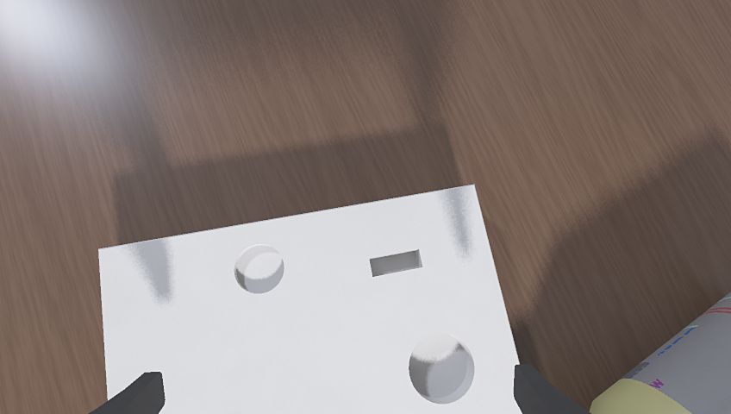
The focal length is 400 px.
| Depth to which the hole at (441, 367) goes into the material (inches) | 0.3 inches |
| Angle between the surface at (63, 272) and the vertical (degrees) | 90° |
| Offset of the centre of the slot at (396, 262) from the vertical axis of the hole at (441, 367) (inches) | 1.7 inches |
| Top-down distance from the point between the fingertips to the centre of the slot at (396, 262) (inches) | 1.8 inches |
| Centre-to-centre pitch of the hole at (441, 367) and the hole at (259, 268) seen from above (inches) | 3.1 inches |
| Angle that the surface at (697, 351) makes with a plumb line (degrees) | 18° |
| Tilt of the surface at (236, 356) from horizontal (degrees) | 0° |
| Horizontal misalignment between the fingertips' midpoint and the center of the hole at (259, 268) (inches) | 1.9 inches |
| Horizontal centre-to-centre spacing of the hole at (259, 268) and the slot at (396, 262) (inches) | 2.1 inches |
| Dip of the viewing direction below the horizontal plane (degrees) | 77° |
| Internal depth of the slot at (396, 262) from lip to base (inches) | 0.3 inches |
